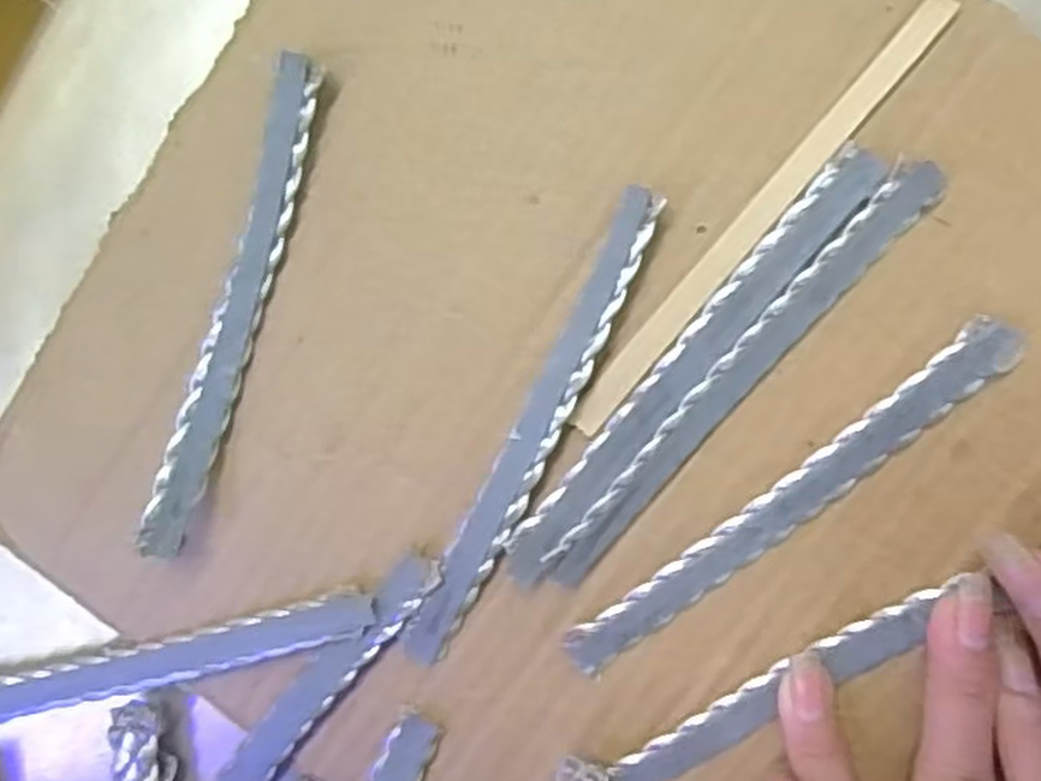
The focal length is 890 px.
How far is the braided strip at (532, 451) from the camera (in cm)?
23.1
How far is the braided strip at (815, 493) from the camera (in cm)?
22.7
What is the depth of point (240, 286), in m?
0.228
